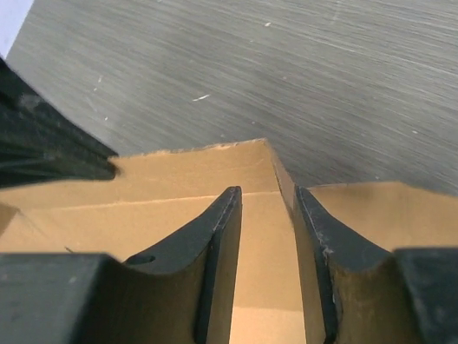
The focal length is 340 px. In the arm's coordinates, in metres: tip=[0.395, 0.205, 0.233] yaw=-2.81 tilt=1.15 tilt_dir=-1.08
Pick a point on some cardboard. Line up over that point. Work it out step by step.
Cardboard: at (269, 303)
Going straight down, the gripper lands at: (338, 218)
Error right in the image ≈ -0.074 m
Error up in the image ≈ -0.086 m
Image right, in the arm's axes = (cos(yaw), sin(yaw)) = (cos(-2.81), sin(-2.81)) = (-0.946, -0.326)
Image up, in the arm's axes = (-sin(yaw), cos(yaw)) = (0.326, -0.946)
Move = error right * image right + error up * image up = -0.074 * (-0.946, -0.326) + (-0.086) * (0.326, -0.946) = (0.042, 0.105) m
New position = tip + move = (0.395, 0.205) + (0.042, 0.105) = (0.437, 0.310) m
Distance to move = sqrt(0.042^2 + 0.105^2) = 0.113 m
Already lined up (within 0.02 m)? 0.113 >= 0.02, so no
